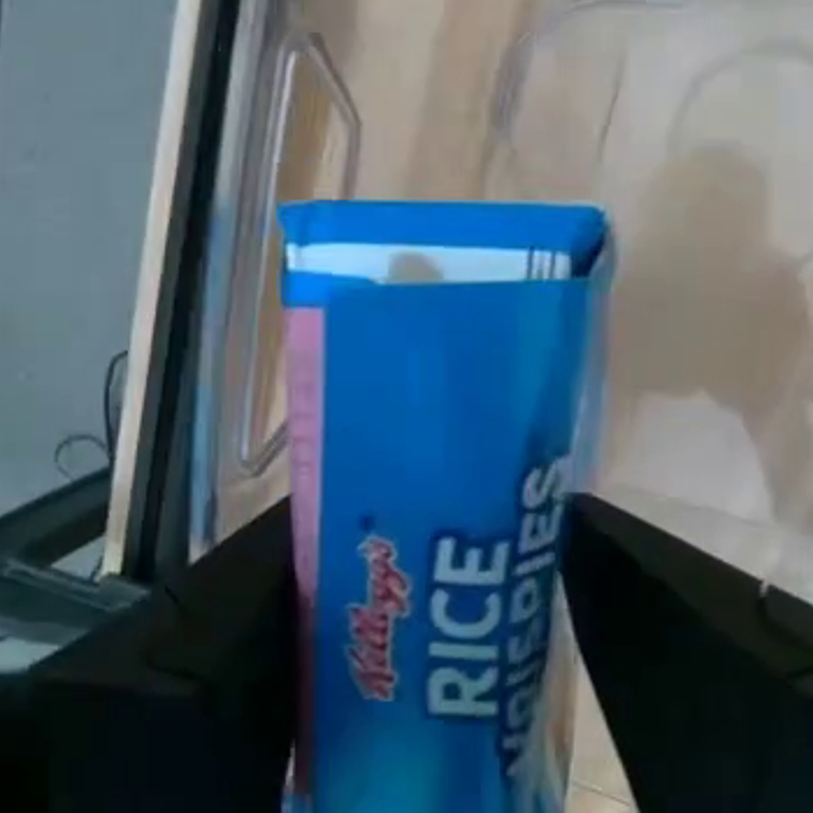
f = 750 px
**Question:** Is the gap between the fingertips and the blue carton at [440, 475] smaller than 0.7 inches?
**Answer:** No.

